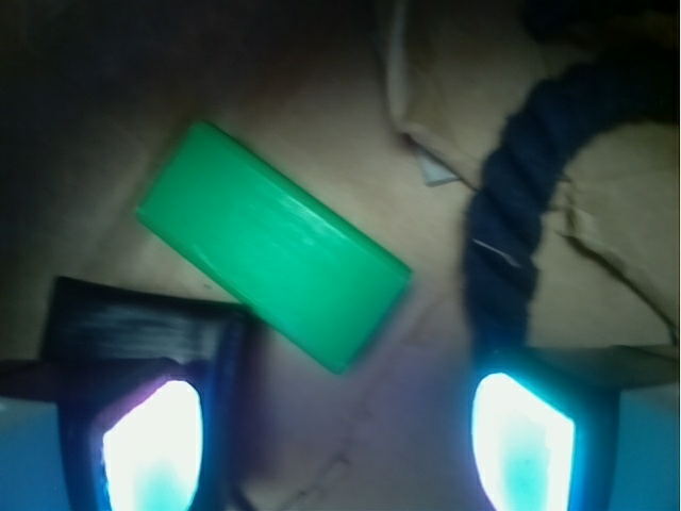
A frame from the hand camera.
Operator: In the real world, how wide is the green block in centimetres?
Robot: about 2.9cm
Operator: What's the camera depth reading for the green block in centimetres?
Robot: about 7.8cm
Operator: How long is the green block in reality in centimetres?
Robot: about 6.2cm
